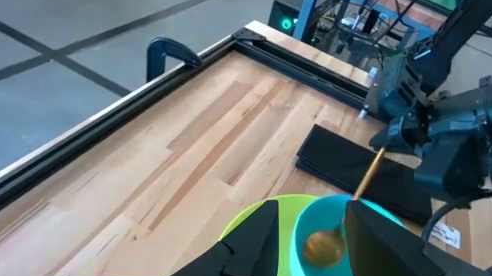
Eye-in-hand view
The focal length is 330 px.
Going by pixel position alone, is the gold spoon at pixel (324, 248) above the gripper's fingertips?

no

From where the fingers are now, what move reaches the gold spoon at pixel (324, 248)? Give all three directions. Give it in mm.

27 right / 149 down / 195 forward

